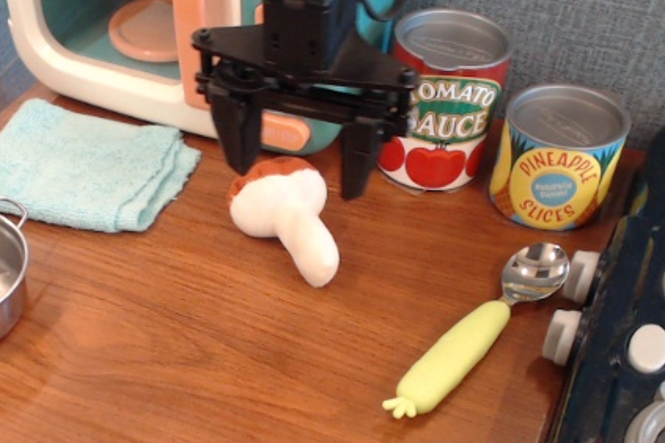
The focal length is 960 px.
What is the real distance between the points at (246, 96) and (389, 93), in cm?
6.6
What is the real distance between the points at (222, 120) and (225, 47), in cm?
3.3
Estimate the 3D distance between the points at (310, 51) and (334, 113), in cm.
3.7
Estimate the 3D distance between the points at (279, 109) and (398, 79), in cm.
5.9
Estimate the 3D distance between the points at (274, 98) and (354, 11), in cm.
5.0
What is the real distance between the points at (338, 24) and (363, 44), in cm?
2.1
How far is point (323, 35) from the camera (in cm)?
38.4
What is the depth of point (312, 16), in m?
0.38
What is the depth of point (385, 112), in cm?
41.2
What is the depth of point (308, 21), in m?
0.38
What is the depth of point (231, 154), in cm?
45.2
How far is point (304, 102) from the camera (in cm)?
42.2
